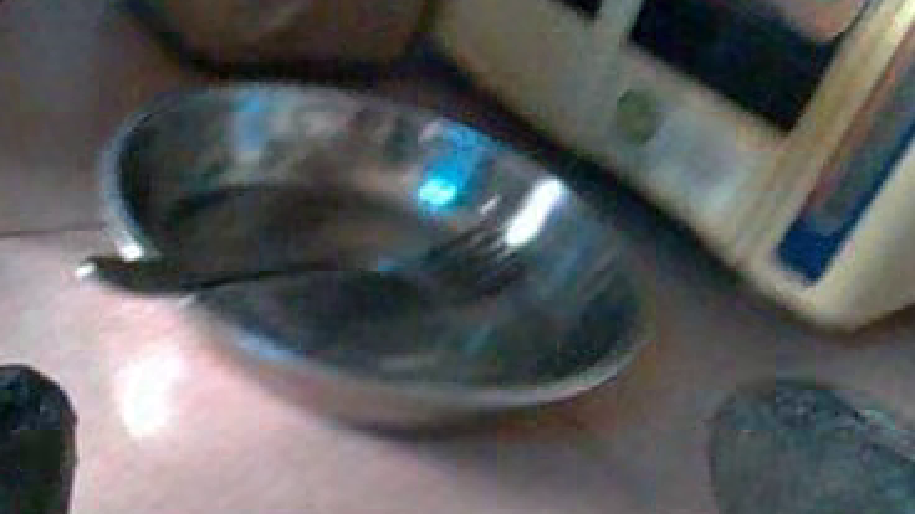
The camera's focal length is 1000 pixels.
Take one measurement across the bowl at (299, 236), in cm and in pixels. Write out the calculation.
Actual size ≈ 14.9 cm
Endpoints: (106, 172), (637, 349)
Apparent size = √((637 − 106)² + (349 − 172)²) = 560 px
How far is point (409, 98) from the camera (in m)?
0.418
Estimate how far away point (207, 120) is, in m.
0.309
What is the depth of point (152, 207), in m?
0.285
